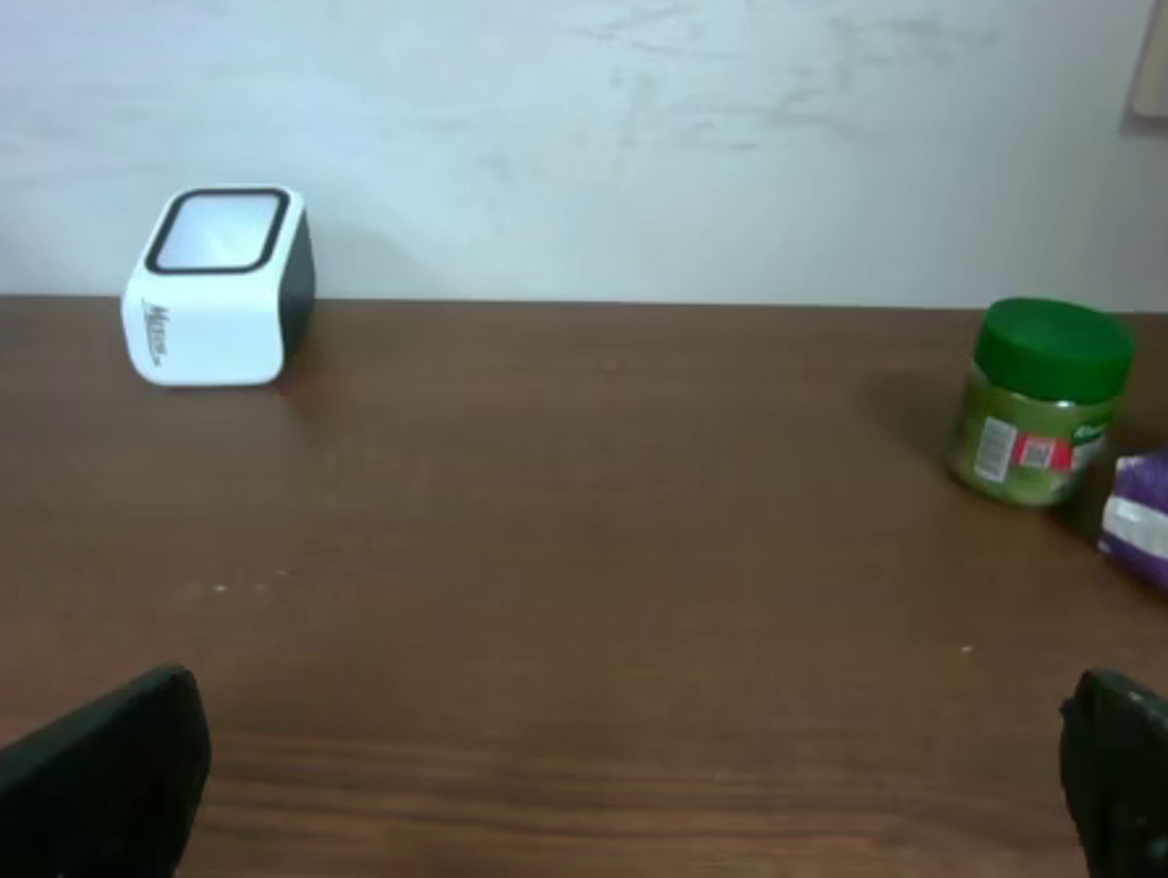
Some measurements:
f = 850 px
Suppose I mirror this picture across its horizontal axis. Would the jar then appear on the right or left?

Right.

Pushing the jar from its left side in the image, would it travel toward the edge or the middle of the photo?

The edge.

